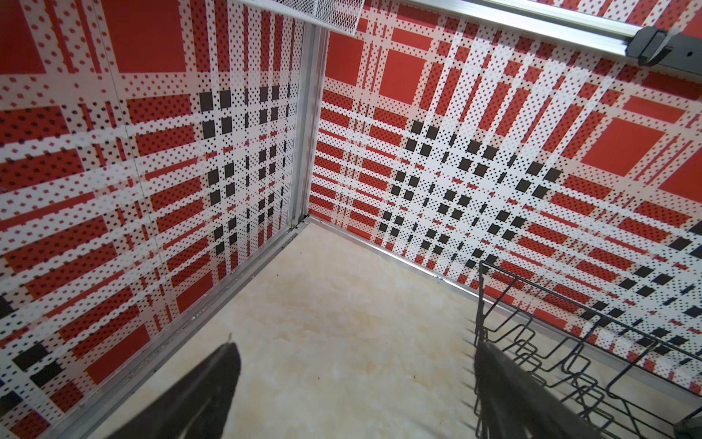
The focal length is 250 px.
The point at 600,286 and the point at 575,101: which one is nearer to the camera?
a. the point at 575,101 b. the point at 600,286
a

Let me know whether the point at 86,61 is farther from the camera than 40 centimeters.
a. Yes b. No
b

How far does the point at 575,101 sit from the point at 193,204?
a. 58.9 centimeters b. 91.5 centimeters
a

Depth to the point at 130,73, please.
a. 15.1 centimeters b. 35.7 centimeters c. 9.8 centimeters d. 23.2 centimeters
d

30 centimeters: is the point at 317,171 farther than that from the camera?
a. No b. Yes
b

